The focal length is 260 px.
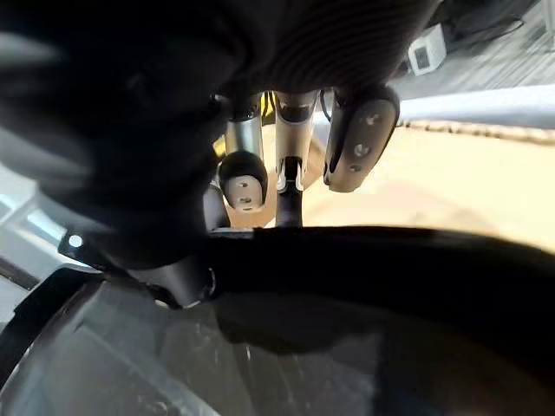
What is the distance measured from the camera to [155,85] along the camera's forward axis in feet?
0.17

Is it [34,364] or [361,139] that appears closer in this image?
[361,139]

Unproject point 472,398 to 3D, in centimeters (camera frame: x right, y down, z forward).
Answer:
(7.6, 6.8, 9.7)

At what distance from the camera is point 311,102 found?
0.444 feet

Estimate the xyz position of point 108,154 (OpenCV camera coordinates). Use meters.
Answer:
(-0.031, -0.012, 0.051)

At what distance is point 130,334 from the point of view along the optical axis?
0.17m

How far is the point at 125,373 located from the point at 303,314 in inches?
5.75

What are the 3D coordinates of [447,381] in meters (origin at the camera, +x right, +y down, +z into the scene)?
(0.049, 0.046, 0.072)

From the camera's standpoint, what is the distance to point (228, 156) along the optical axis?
0.10 meters

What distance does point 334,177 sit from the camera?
107 millimetres

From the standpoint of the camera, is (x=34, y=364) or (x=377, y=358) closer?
(x=377, y=358)

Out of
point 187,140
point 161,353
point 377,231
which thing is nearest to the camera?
point 187,140

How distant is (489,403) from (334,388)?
54 mm

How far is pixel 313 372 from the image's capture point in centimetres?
11.1

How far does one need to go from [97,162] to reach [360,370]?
4.50 inches

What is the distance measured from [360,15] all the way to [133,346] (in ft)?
0.66

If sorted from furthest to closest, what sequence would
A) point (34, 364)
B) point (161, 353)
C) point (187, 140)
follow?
point (34, 364) → point (161, 353) → point (187, 140)

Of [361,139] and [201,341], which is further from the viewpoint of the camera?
[201,341]

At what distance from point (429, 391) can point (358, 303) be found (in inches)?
1.49

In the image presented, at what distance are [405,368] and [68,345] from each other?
25.1 centimetres

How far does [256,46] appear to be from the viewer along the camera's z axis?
4.3 centimetres

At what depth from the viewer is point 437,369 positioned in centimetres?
7.2

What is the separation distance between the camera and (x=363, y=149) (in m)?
0.09
